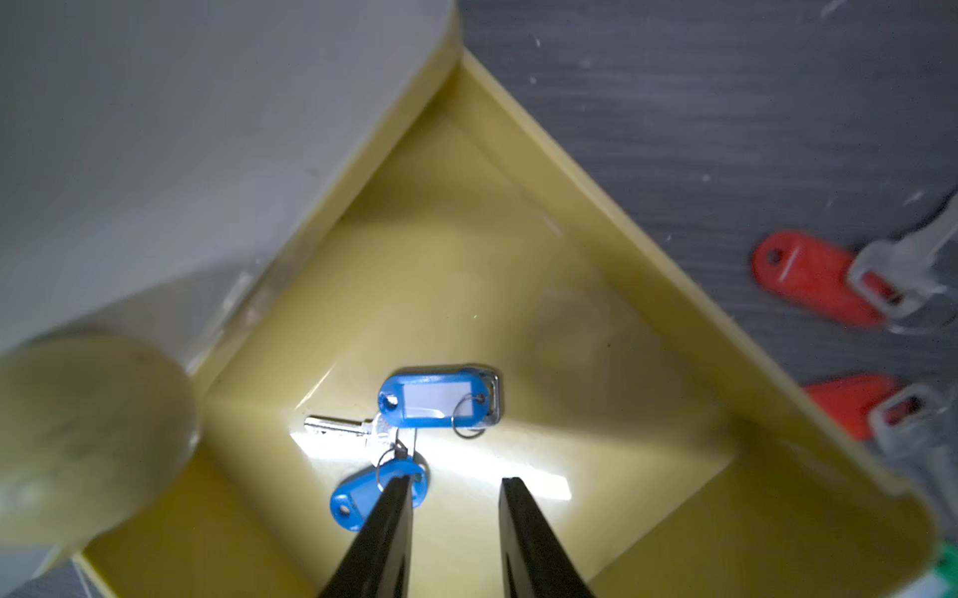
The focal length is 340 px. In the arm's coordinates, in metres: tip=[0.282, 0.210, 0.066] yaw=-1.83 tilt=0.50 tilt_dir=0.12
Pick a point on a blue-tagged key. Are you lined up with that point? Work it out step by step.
Blue-tagged key: at (424, 399)
Spot straight below the gripper: (489, 427)
Offset right in the picture ≈ -0.029 m
Offset up in the picture ≈ 0.011 m
Picture right, in the arm's axes = (cos(yaw), sin(yaw)) = (cos(-1.83), sin(-1.83)) = (-0.256, -0.967)
Picture up, in the arm's axes = (-sin(yaw), cos(yaw)) = (0.967, -0.256)
Move = offset right × picture right + offset up × picture up = -0.029 × (-0.256, -0.967) + 0.011 × (0.967, -0.256) = (0.018, 0.025) m
Target = tip + move = (0.282, 0.210) + (0.018, 0.025) = (0.300, 0.235) m
Length of the move = √(0.018² + 0.025²) = 0.031 m
Lined up (within 0.02 m)? 0.031 ≥ 0.02, so no
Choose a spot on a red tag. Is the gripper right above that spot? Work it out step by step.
Red tag: at (800, 266)
Spot straight below the gripper: (489, 427)
Offset right in the picture ≈ 0.115 m
Offset up in the picture ≈ 0.063 m
Picture right, in the arm's axes = (cos(yaw), sin(yaw)) = (cos(-1.83), sin(-1.83)) = (-0.256, -0.967)
Picture up, in the arm's axes = (-sin(yaw), cos(yaw)) = (0.967, -0.256)
Move = offset right × picture right + offset up × picture up = 0.115 × (-0.256, -0.967) + 0.063 × (0.967, -0.256) = (0.031, -0.127) m
Target = tip + move = (0.282, 0.210) + (0.031, -0.127) = (0.313, 0.083) m
Length of the move = √(0.031² + (-0.127)²) = 0.131 m
Lined up (within 0.02 m)? 0.131 ≥ 0.02, so no
